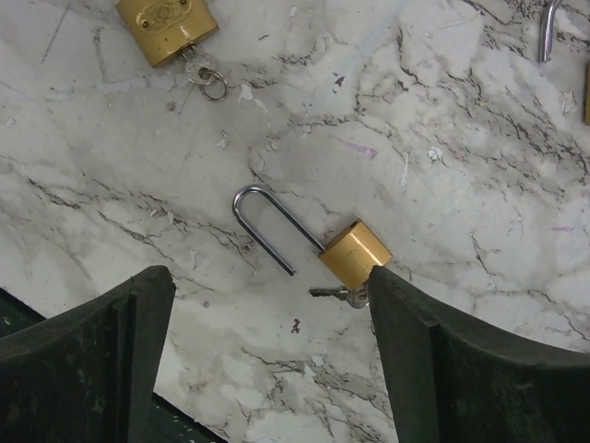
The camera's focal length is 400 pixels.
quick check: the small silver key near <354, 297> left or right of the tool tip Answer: right
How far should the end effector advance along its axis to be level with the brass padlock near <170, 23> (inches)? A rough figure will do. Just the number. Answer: 4
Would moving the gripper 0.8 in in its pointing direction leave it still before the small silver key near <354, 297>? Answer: Yes
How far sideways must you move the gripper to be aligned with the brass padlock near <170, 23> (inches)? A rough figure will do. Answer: left 2
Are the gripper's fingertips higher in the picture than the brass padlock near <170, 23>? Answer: No
